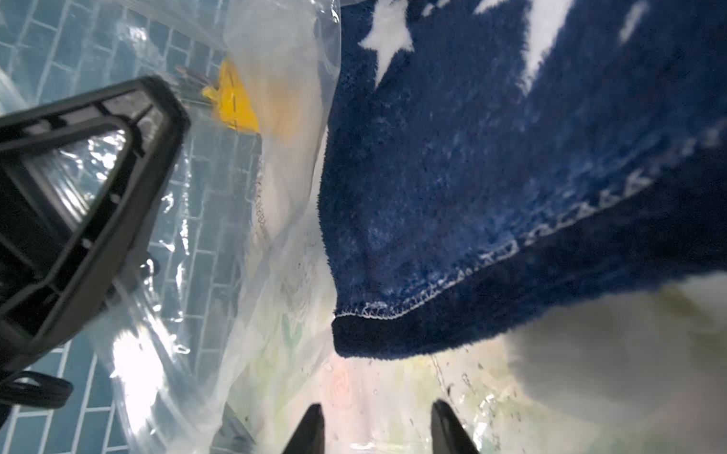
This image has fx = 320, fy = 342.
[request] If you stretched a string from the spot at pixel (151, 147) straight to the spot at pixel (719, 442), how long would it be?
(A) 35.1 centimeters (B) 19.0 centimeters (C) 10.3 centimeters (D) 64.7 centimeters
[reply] (B)
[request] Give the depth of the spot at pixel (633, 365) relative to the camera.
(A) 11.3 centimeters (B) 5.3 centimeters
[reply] (A)
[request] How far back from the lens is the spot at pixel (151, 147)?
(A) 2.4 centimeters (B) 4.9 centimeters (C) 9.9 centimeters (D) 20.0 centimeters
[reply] (C)
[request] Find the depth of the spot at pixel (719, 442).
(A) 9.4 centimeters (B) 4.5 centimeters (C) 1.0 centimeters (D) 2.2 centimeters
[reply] (A)
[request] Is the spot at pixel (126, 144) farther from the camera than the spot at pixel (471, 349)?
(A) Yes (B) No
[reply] (B)
